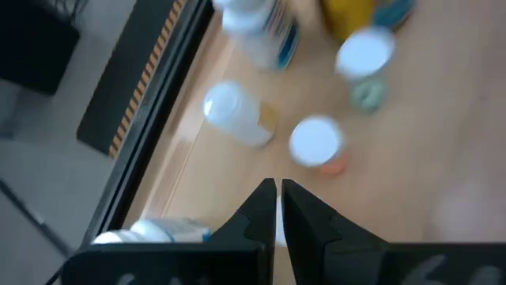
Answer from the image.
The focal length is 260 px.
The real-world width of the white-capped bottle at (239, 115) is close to 1.2in.
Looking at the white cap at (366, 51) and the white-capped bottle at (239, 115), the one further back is the white-capped bottle.
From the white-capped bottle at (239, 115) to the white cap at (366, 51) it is 3.3in.
